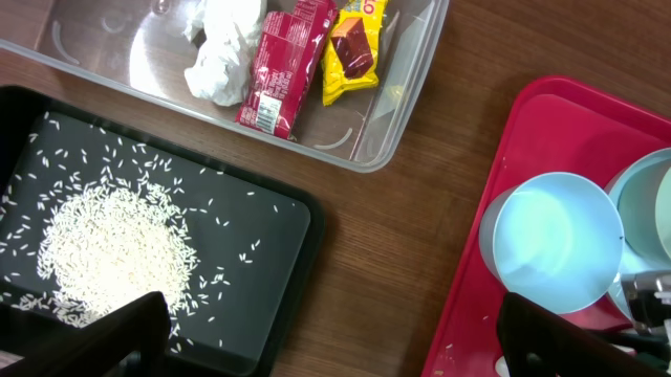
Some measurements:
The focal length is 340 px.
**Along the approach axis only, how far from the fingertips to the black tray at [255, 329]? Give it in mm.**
about 143 millimeters

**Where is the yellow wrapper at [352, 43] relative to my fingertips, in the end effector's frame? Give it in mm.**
13 millimeters to the right, 58 millimeters up, 220 millimeters forward

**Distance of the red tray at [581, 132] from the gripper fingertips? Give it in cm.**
about 35.5 centimeters

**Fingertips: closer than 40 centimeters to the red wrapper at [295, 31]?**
yes

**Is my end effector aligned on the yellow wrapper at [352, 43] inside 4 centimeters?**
no

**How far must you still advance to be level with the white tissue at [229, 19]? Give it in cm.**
about 21.8 centimeters

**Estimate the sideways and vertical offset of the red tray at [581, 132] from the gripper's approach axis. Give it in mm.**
244 millimeters to the right, 25 millimeters down

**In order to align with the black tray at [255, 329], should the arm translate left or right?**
left

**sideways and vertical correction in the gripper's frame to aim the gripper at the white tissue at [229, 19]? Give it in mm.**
82 millimeters to the left, 75 millimeters up

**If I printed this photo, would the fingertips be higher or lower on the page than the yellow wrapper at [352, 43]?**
lower

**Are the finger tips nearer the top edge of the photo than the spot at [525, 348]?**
yes

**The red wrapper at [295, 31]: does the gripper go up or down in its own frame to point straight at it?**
up

